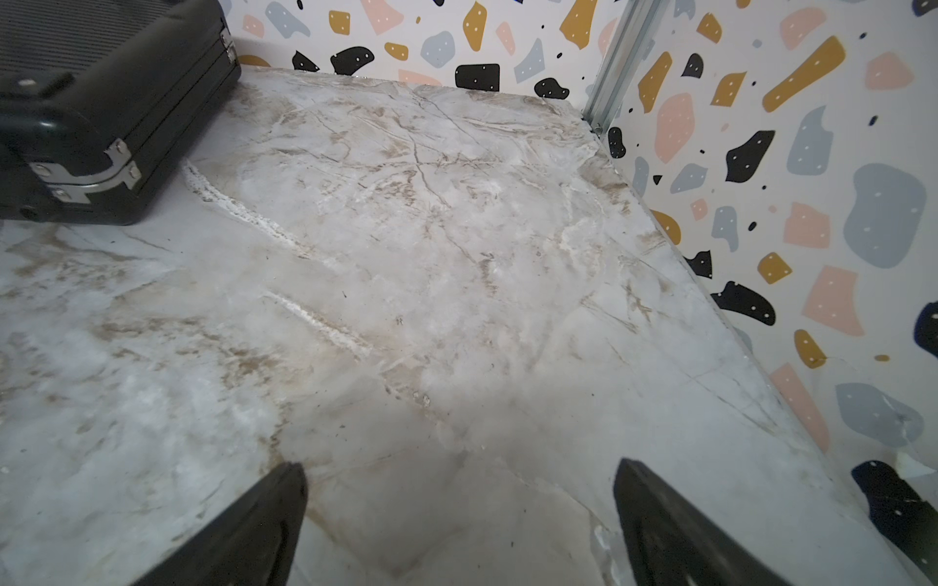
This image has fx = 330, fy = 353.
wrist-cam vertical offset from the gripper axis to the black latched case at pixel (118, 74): 4.2 inches up
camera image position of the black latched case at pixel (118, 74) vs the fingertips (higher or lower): higher
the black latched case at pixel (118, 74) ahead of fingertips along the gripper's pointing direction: 5.6 inches
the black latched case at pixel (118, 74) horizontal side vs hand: left
